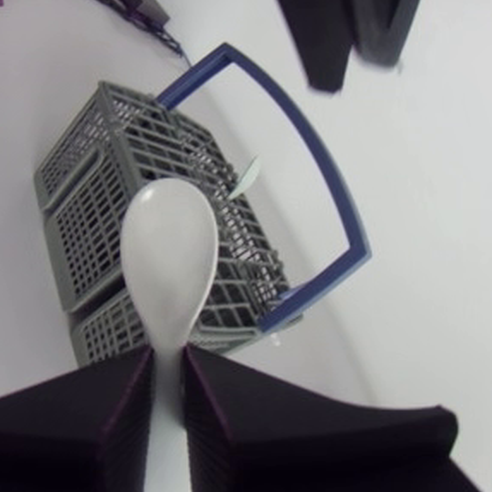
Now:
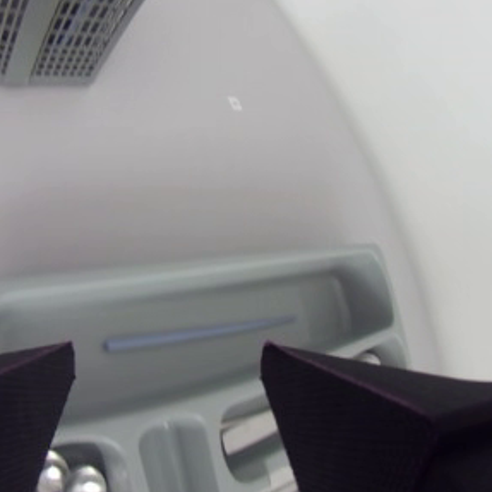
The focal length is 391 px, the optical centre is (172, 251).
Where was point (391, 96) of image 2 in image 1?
[367, 292]
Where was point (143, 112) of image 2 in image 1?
hidden
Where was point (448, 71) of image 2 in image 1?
[417, 272]
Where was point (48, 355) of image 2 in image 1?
on the gripper
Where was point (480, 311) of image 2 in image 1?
hidden
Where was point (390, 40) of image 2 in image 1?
[370, 242]
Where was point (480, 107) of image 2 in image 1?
[440, 301]
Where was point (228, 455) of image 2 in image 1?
out of view
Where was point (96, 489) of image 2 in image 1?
out of view
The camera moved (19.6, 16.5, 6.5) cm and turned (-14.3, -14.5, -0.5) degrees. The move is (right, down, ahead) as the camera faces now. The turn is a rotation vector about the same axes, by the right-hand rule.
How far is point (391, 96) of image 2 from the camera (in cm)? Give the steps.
Same point in image 1: (367, 292)
Lens distortion: too large to triangulate
Estimated depth ~ 50.3 cm
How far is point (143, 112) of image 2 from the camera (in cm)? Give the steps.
Same point in image 1: hidden, so can't triangulate
Estimated depth ~ 33.2 cm
